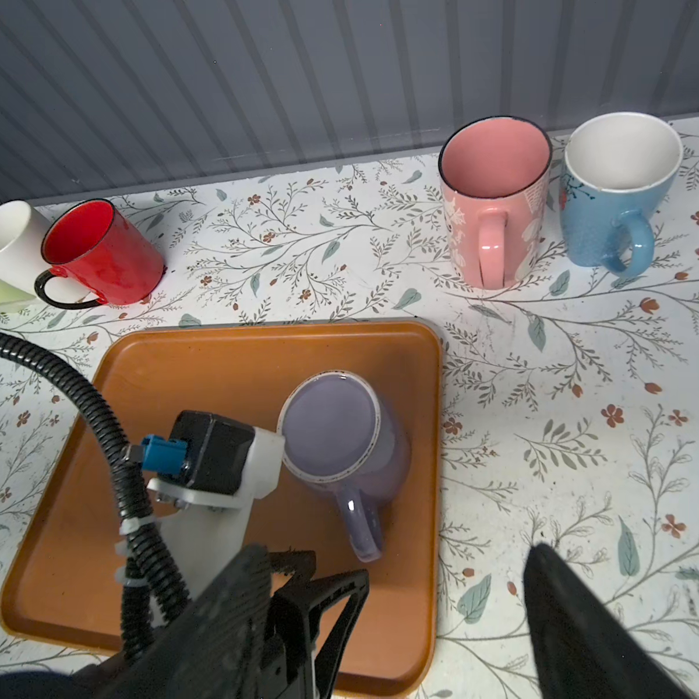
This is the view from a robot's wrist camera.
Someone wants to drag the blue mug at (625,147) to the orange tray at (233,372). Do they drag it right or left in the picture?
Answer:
left
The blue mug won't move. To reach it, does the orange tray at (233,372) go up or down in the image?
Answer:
up
